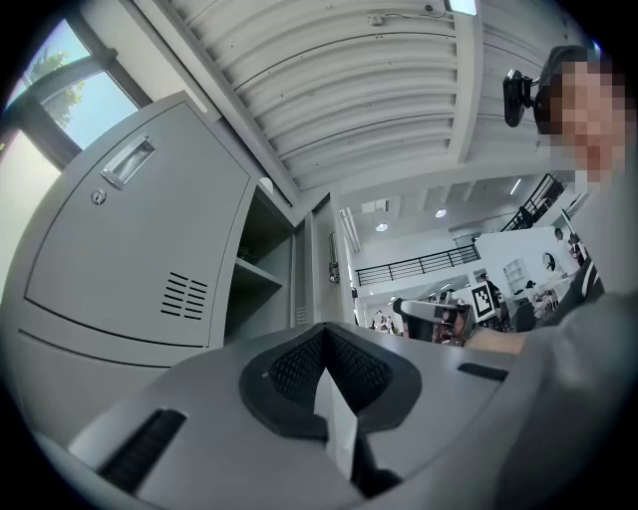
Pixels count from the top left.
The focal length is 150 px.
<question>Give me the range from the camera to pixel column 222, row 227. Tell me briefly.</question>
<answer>I'd estimate 277 mm.</answer>
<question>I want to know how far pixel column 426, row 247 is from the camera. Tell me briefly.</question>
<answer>About 5512 mm from the camera.</answer>
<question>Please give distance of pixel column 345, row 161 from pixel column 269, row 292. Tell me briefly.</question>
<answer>Close to 1494 mm.</answer>
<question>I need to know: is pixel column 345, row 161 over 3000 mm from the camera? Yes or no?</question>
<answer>no</answer>
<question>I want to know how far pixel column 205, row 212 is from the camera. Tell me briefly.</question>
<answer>Roughly 242 mm from the viewpoint.</answer>
